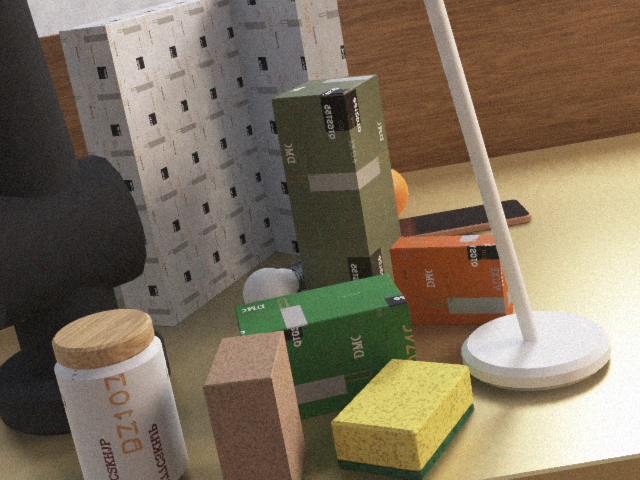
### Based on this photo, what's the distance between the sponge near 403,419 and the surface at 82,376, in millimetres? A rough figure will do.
204 mm

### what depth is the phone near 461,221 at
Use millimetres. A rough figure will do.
1081 mm

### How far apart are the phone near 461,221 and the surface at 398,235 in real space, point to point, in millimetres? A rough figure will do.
151 mm

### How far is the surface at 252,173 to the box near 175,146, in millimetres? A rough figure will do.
137 mm

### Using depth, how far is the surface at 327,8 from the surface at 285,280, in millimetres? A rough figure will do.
276 mm

